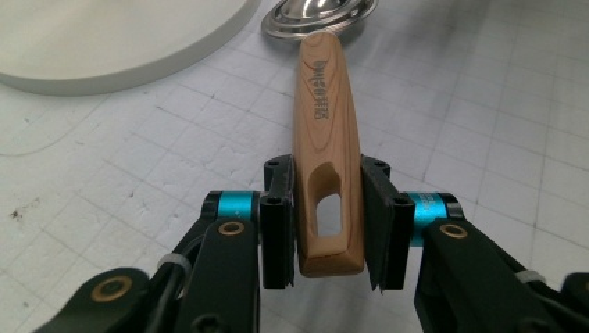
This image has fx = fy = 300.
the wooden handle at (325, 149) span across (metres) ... 0.020
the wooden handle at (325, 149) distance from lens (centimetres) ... 9.1
